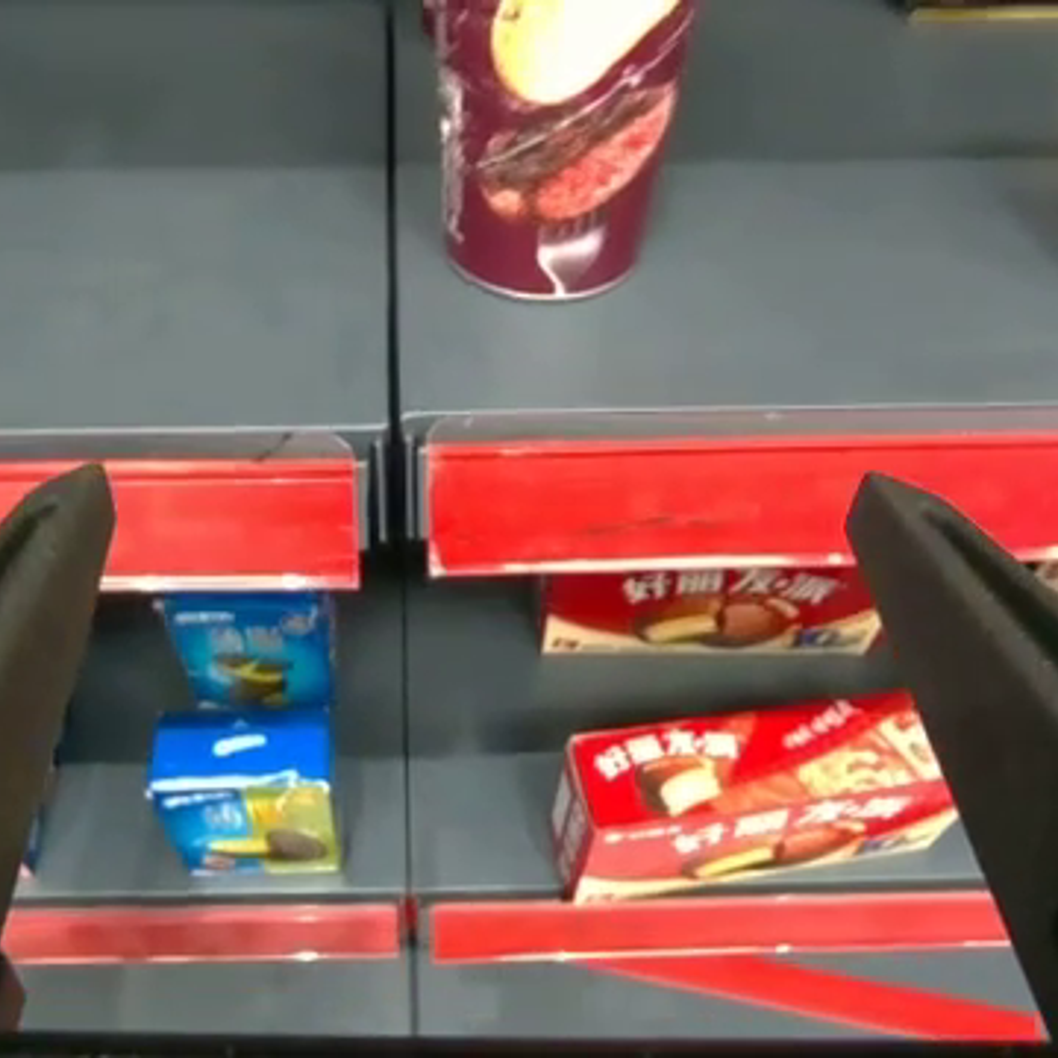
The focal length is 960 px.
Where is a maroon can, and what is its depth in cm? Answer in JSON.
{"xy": [556, 69], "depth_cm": 26.0}
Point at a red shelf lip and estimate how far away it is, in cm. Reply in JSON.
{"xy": [230, 524], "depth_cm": 28.8}
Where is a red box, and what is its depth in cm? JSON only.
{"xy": [712, 797], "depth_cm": 53.9}
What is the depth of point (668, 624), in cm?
70.7
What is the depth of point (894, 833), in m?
0.596
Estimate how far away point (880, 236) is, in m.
0.336
